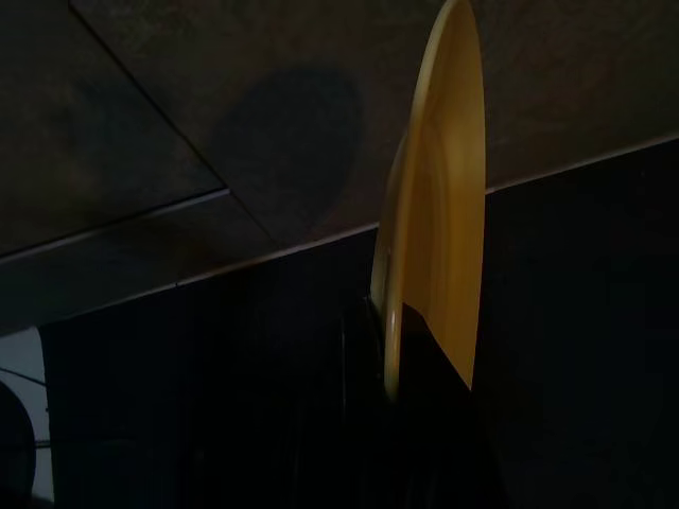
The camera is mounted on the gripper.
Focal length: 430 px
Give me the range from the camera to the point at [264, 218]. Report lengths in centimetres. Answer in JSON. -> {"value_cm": 53.8}
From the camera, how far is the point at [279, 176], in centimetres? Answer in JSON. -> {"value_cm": 43.6}
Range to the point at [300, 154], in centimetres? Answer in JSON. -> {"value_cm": 40.2}
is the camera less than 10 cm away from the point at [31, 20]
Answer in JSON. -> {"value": false}
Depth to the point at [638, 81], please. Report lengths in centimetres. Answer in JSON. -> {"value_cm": 45.5}
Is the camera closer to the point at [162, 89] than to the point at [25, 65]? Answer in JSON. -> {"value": false}
